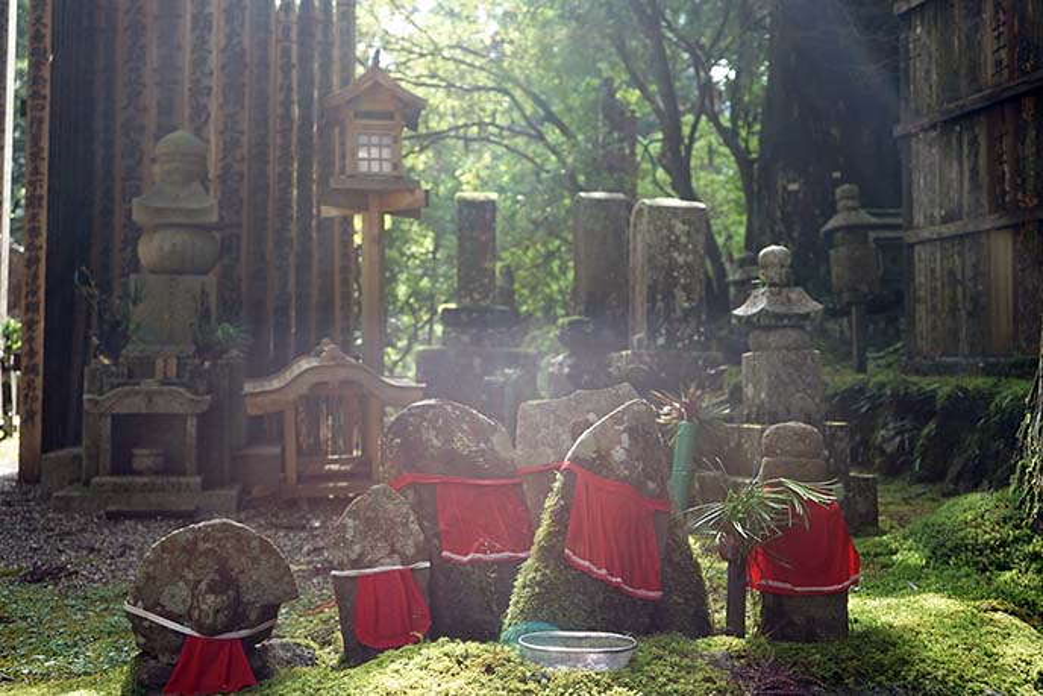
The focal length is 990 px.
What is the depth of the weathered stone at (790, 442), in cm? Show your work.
Opposite edges: (762, 438), (824, 441)
Actual size ~ 28.3 cm
Size in pixels = sqrt((824 - 762)**2 + (441 - 438)**2) = 62 px
Distance from the camera = focal length * actual size / size in pixels = 990 * 28.3 / 62 = 451.9 cm
